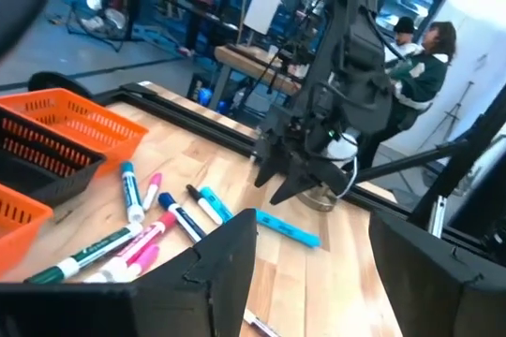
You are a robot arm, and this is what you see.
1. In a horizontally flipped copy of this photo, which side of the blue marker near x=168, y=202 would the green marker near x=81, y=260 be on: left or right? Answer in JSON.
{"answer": "right"}
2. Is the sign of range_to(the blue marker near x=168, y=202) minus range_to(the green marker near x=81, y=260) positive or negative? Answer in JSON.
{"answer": "positive"}
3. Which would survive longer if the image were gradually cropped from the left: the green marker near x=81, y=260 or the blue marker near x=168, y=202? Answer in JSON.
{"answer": "the blue marker"}
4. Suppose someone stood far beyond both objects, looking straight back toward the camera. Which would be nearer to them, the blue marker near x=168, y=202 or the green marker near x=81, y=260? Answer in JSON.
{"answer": "the blue marker"}
